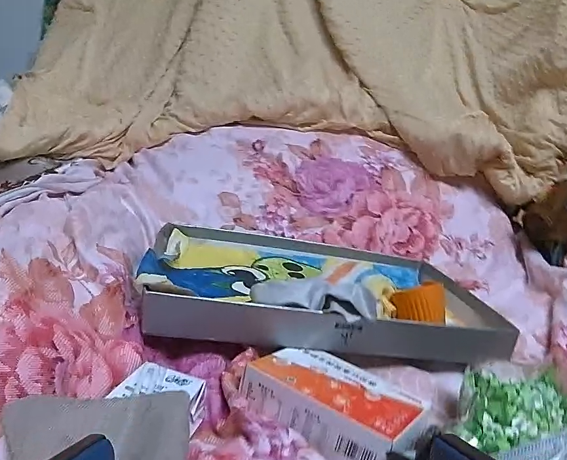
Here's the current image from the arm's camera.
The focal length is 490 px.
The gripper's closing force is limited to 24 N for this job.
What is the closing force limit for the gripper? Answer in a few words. 24 N
Would you say the orange-white box at (332, 406) or the grey tray at (300, 328) is farther from the camera? grey tray
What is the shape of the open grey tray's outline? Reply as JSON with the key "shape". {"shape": "rectangular"}
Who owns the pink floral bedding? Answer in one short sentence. The photo can't show who owns it.
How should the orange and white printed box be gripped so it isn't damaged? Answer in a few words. Gently by opposite sides, without crushing
